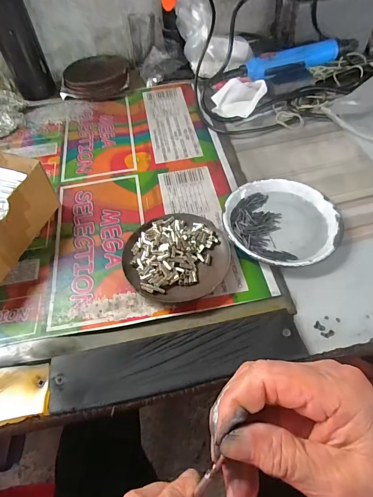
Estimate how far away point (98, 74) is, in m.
0.581
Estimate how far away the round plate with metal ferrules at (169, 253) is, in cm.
35.5
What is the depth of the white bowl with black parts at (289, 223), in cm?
38.6
